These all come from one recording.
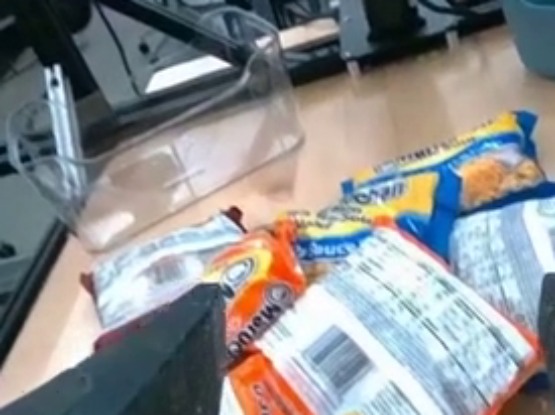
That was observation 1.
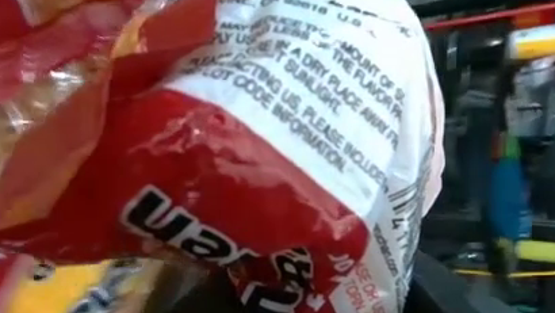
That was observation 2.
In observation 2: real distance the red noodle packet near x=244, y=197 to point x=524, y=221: 190.6 cm
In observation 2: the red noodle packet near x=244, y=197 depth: 6.5 cm
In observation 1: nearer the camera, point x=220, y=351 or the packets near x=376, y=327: Point x=220, y=351
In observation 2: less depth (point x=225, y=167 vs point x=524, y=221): Point x=225, y=167
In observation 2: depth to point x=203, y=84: 6.9 cm
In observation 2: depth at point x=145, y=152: 6.4 cm
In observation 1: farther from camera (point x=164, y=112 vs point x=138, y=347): Point x=164, y=112
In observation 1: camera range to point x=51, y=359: 49.4 cm
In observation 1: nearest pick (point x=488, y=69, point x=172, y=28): Point x=488, y=69
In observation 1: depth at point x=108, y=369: 7.5 cm
